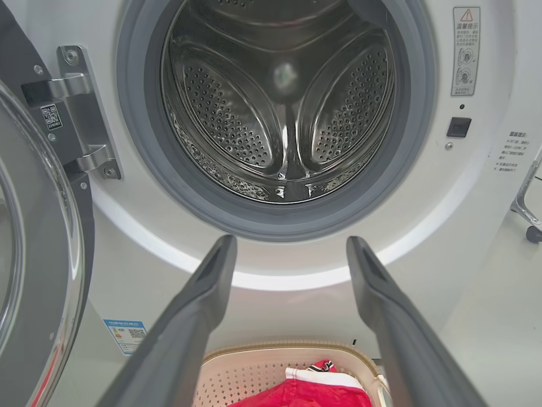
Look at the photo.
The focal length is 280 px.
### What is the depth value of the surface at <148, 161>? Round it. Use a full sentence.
Measured from the camera, the surface at <148, 161> is 0.34 m away.

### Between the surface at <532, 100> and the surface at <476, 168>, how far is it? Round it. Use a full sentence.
In the real scene, the surface at <476, 168> and the surface at <532, 100> are separated by 0.08 m, point to point.

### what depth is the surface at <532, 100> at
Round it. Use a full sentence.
Relative to the camera, the surface at <532, 100> sits at a depth of 0.25 m.

